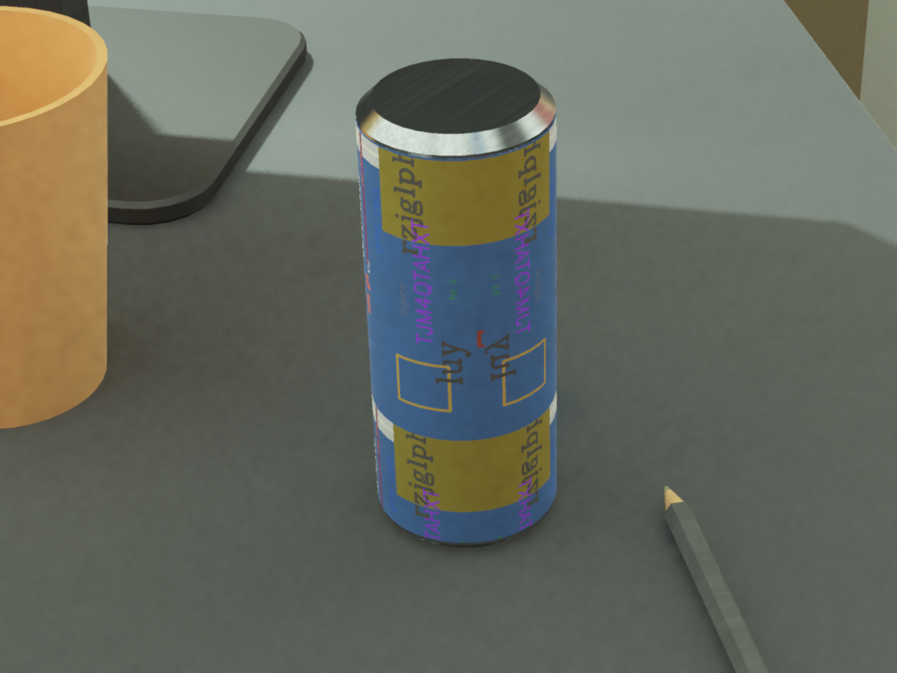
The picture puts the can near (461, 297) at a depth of 53.5 cm.
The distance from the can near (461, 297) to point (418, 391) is 3.4 cm.
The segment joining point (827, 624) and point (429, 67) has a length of 18.7 cm.
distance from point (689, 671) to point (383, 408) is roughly 11.2 cm
